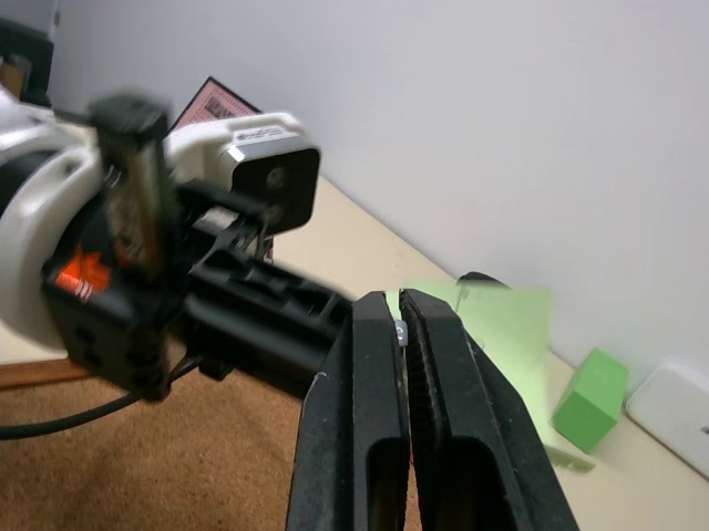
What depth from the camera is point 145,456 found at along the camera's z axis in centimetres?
23.0

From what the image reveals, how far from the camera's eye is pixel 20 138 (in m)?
0.13

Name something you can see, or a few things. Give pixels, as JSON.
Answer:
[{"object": "note", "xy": [505, 320]}, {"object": "small pale pushpin", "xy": [401, 332]}]

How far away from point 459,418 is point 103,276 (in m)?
0.09

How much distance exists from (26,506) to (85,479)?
0.02 m

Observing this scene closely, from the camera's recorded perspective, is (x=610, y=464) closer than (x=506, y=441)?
No

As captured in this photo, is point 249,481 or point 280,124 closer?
point 280,124

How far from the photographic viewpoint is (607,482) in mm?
414

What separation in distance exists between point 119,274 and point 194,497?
0.537 feet

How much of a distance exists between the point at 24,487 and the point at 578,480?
42.2cm

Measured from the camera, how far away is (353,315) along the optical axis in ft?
0.27

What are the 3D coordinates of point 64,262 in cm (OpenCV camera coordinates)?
(-7.0, -0.1, 10.8)

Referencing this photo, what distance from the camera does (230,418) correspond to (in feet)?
0.91

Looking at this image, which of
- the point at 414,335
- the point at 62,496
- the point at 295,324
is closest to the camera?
the point at 414,335

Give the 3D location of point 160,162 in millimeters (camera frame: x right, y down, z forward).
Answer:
(-40, -22, 92)

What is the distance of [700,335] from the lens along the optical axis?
559 mm

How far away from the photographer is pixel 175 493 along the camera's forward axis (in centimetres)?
21.9

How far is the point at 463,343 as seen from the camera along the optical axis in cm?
7.4
